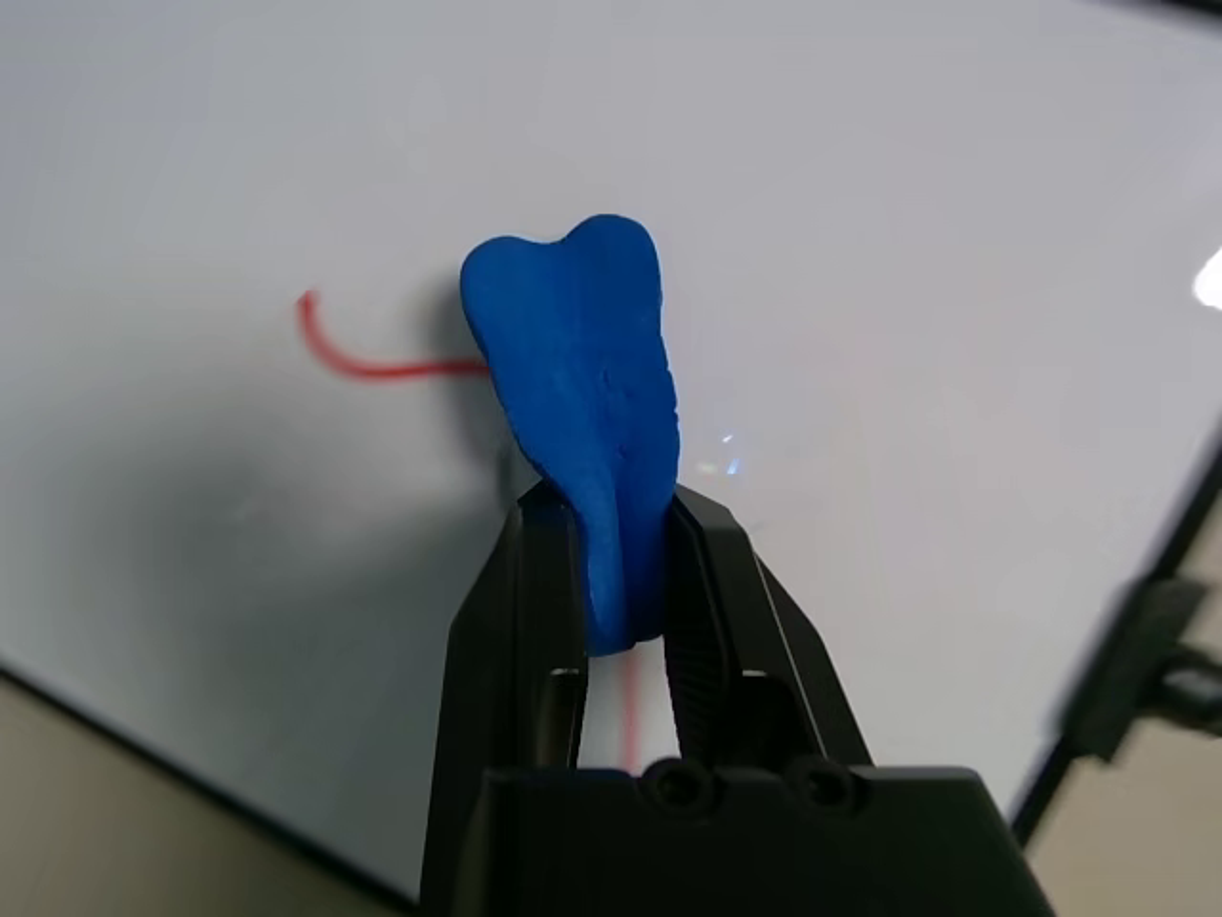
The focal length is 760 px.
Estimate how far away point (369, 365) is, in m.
0.157
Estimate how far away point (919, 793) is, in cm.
6.4
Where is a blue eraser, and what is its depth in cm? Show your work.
Pixel: (579, 394)
Opposite edges: (552, 241), (638, 640)
Size in the image = √((638 − 552)² + (640 − 241)²) = 408 px
Real size ≈ 6.5 cm
Depth = focal length × real size ÷ size in the image = 760 × 6.5 ÷ 408 = 12.1 cm
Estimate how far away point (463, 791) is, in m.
0.071
